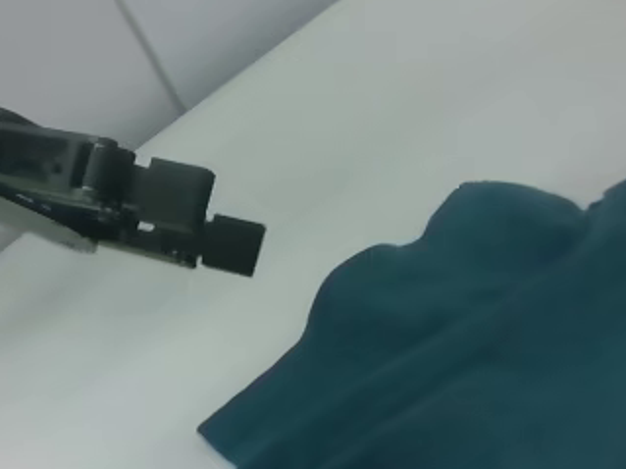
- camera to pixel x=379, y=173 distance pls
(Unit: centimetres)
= 61.4
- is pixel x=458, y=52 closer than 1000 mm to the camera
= Yes.
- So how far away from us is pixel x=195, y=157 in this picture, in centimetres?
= 72.7
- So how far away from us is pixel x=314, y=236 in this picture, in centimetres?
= 59.6
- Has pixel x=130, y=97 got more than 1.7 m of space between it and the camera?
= No.
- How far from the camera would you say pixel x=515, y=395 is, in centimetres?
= 44.5
